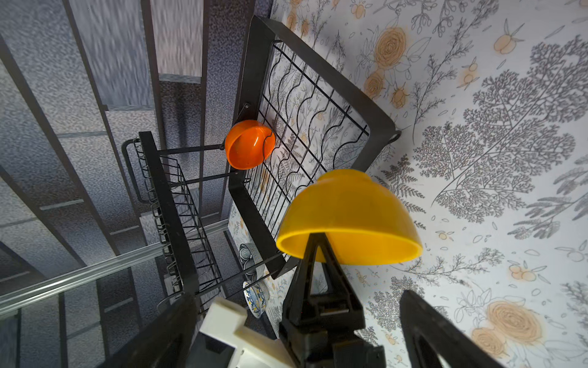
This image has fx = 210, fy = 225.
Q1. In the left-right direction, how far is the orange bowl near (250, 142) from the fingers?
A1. left: 111 mm

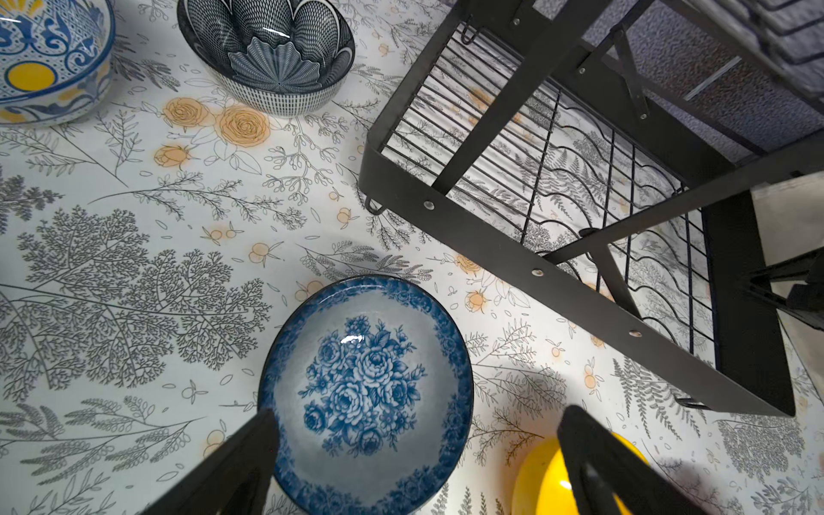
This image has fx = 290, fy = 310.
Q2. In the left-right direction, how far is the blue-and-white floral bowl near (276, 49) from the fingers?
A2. left: 122 mm

